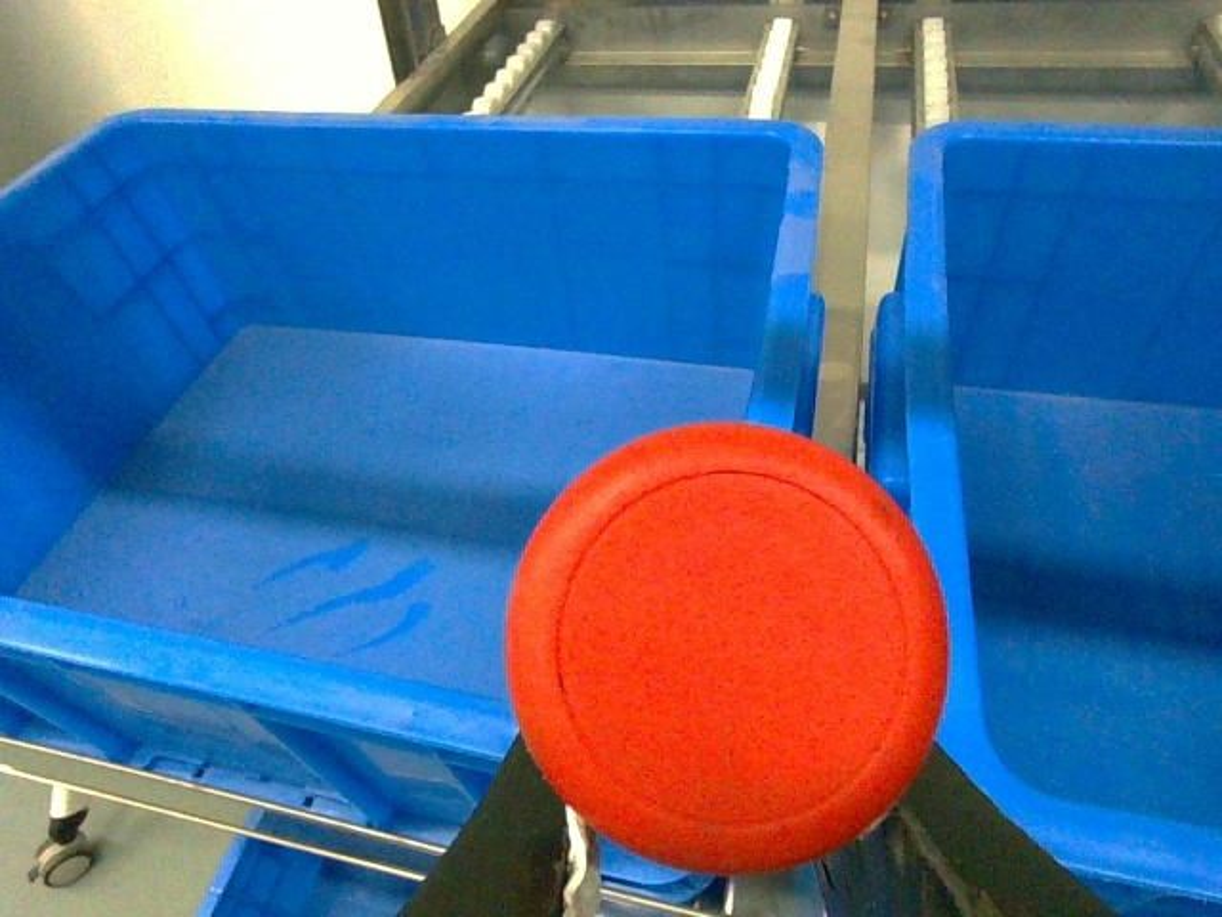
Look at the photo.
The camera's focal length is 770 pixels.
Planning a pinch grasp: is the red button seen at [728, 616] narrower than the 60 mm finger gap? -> yes
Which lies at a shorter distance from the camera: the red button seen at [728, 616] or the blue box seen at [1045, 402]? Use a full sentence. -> Looking at the red button seen at [728, 616] and the blue box seen at [1045, 402], the camera sits closer to the red button.
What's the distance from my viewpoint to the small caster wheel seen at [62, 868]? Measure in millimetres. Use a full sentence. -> The z-distance from the camera to the small caster wheel seen at [62, 868] is 1011 mm.
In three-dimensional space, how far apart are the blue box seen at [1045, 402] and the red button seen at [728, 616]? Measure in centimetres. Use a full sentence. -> The distance of the blue box seen at [1045, 402] from the red button seen at [728, 616] is about 46.1 cm.
